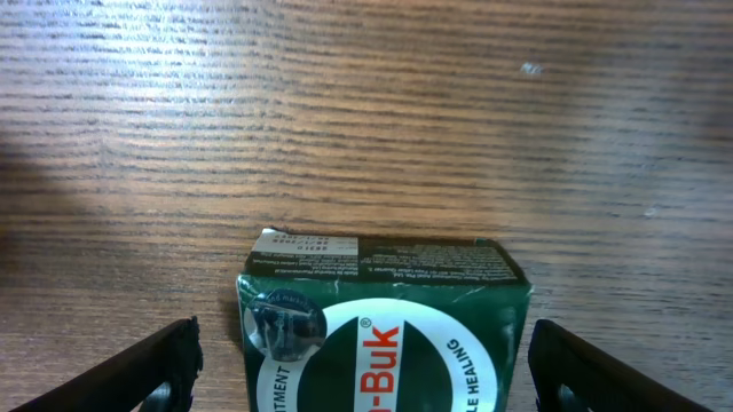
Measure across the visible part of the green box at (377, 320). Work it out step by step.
Actual span ≈ 6.1 cm
Edges: (242, 320), (523, 320)
Span in pixels = 523 - 242 = 281 px
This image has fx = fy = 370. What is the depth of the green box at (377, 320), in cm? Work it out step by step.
Depth = focal length · actual span / span in pixels = 370 · 6.1 / 281 = 8.0 cm
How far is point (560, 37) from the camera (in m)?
0.085
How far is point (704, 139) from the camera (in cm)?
9.3
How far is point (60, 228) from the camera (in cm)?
10.1
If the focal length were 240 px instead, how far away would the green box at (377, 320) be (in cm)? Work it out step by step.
Depth = focal length · actual span / span in pixels = 240 · 6.1 / 281 = 5.2 cm
